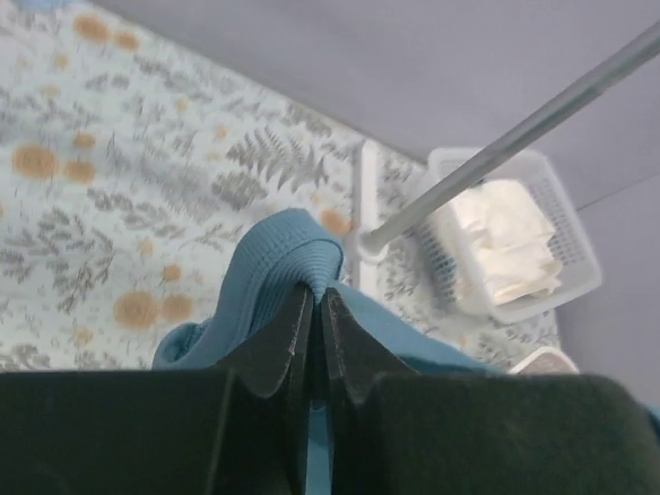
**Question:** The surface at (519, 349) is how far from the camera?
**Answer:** Around 74.6 centimeters

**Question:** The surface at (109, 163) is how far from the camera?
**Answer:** Around 48.0 centimeters

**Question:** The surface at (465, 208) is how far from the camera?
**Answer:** Around 73.0 centimeters

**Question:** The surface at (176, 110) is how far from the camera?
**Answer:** Around 55.4 centimeters

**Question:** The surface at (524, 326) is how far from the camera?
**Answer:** Around 78.1 centimeters

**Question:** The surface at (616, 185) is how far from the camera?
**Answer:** Around 86.0 centimeters

